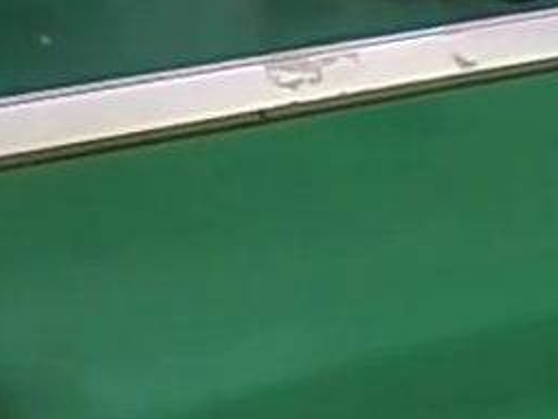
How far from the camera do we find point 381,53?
0.757 m

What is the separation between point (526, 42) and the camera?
2.502 ft

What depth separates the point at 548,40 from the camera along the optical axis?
0.764 metres

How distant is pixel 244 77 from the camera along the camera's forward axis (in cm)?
72.9

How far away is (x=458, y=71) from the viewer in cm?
75.8

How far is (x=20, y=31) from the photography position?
0.758m

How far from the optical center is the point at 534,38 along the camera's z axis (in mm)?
764

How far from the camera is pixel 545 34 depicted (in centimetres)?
76.4

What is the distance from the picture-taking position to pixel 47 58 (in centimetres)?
74.9
